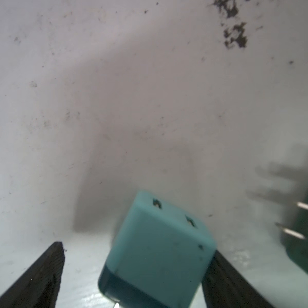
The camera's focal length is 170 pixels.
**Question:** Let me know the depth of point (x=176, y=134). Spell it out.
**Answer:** Four inches

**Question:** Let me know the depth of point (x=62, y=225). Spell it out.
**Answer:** Four inches

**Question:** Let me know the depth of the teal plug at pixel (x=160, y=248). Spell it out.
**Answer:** Three inches

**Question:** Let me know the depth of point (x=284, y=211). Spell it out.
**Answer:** Four inches

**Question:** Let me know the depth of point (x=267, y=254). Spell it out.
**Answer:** Four inches

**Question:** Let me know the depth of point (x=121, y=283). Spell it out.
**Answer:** Three inches

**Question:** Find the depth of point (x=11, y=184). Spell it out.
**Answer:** Four inches

